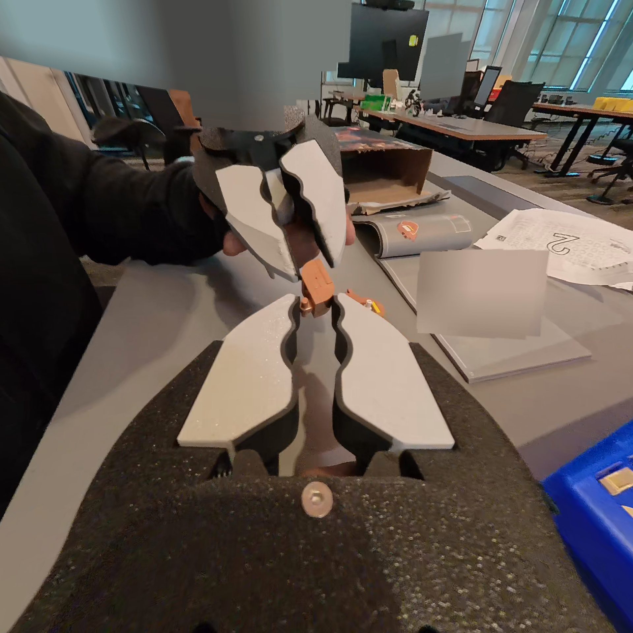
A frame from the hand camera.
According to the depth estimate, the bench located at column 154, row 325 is 24.8 cm from the camera.
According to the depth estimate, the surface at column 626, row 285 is 30.8 cm from the camera.
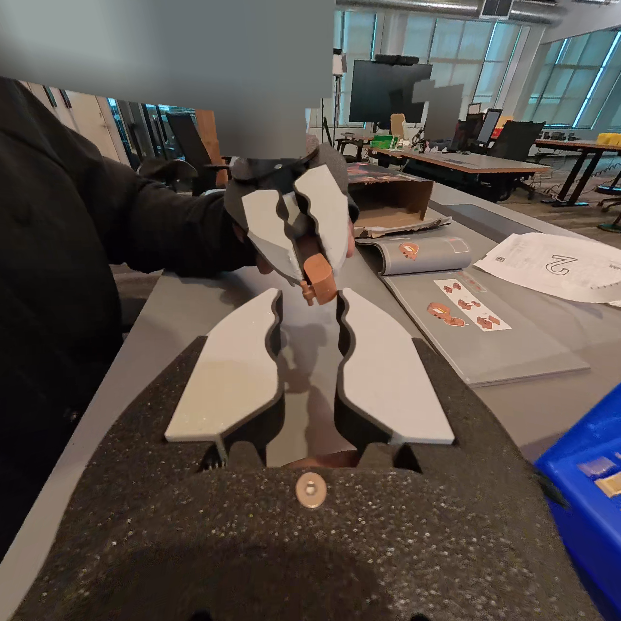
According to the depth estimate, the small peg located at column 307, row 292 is 14.3 cm from the camera.
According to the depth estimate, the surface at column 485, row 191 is 238.3 cm from the camera.
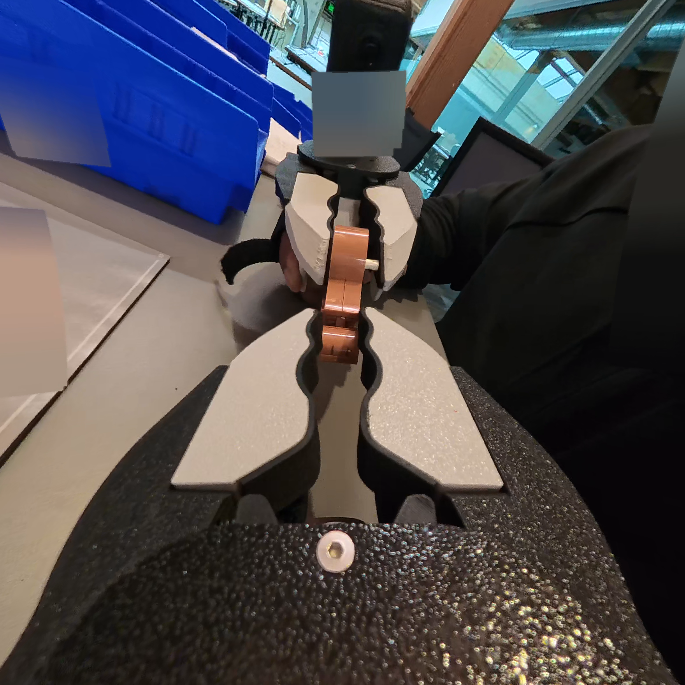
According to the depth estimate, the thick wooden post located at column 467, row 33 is 128.6 cm from the camera.
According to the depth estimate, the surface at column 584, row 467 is 22.6 cm from the camera.
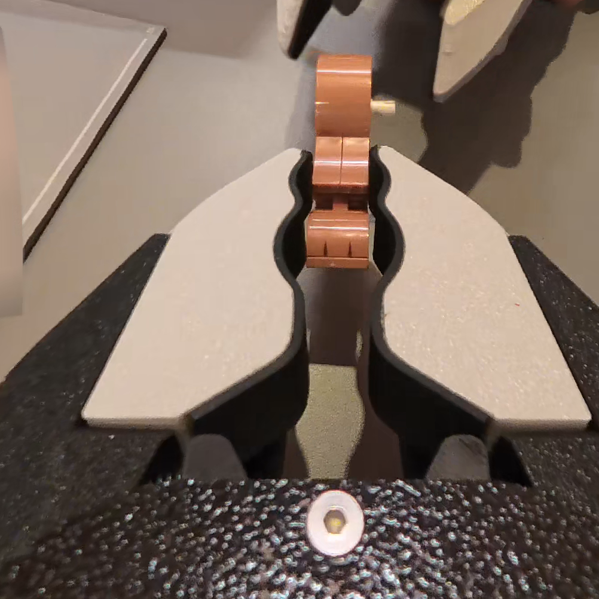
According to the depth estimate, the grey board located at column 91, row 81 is 20.4 cm from the camera.
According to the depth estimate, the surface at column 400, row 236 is 9.2 cm from the camera.
